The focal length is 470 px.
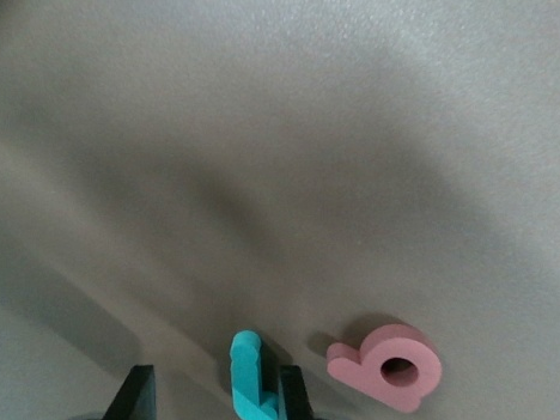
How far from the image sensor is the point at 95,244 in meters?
0.145

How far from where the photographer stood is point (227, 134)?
5.22 inches

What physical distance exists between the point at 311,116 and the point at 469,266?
0.065 m

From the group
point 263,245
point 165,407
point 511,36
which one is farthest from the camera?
point 165,407

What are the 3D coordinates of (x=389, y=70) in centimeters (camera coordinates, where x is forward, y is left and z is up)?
(12.6, -2.9, 3.7)

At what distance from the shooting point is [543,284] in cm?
14.2

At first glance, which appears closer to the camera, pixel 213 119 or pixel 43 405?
pixel 213 119

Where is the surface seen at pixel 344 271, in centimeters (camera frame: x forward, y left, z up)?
(14.4, -1.9, -1.9)

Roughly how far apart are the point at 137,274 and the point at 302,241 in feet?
0.180

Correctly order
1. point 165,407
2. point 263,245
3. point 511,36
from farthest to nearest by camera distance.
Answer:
1. point 165,407
2. point 263,245
3. point 511,36

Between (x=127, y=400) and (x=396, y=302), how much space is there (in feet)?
0.283

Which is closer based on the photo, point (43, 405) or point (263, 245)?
point (263, 245)

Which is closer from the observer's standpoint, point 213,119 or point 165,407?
point 213,119

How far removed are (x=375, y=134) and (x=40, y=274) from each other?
0.116 metres

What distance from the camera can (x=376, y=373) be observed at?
0.484ft

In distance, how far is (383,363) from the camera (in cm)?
15.3

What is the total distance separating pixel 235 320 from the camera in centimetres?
15.1

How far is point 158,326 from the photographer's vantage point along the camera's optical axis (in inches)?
6.04

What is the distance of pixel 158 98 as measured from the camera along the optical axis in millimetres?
130

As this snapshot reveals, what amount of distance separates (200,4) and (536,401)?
16.0 cm

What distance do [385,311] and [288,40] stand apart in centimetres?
8.6

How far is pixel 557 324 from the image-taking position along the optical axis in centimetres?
14.6

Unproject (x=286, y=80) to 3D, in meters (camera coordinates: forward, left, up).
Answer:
(0.127, -0.002, 0.035)
